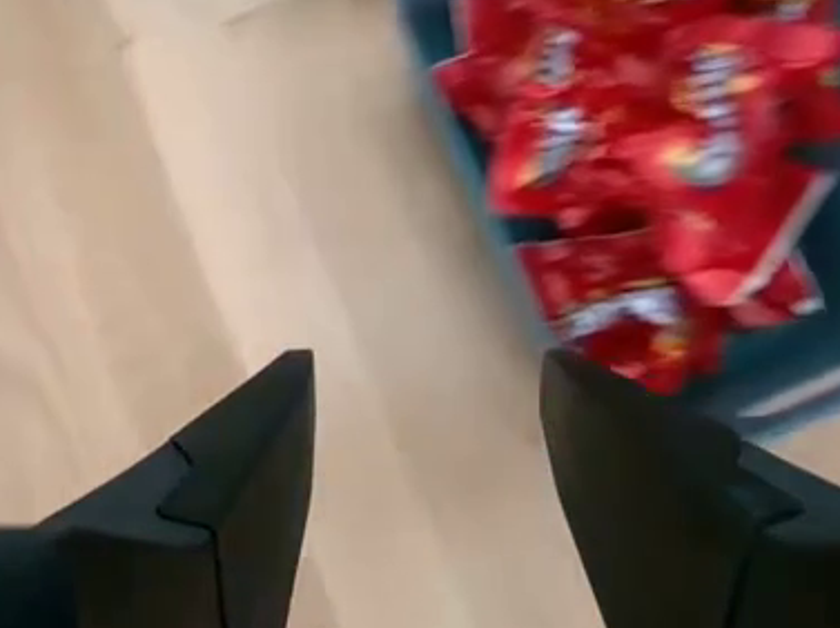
<question>What's the left-right separation from the fingertips to the red candy seen at [662, 90] in centimeters? No need to be exact.</question>
<answer>10 right</answer>
<question>What's the along-axis gap between the gripper tips and the red candy seen at [662, 90] in centimeters? No need to be exact. Leave out the unit.</question>
<answer>16</answer>
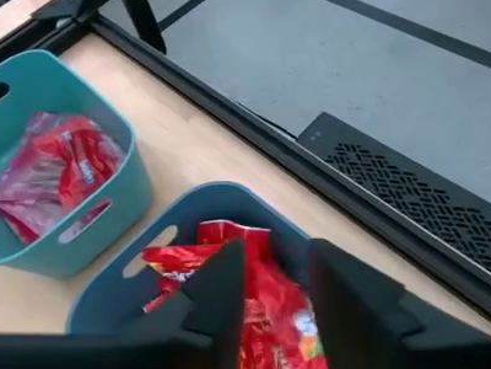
<question>What's the along-axis gap between the gripper tips and the red candy packet seen at [269, 315] in centimeters? No need to be exact. Leave out the unit.</question>
<answer>9</answer>
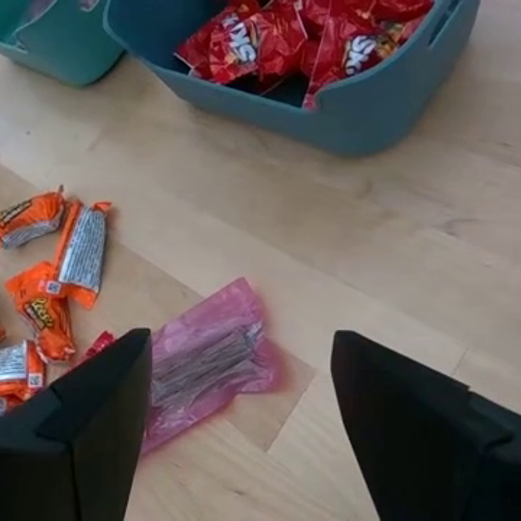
<question>What's the along-axis gap between the gripper tips and the mauve wrapper seen at [206, 359] in centimeters? No need to be exact. Leave out the unit.</question>
<answer>13</answer>
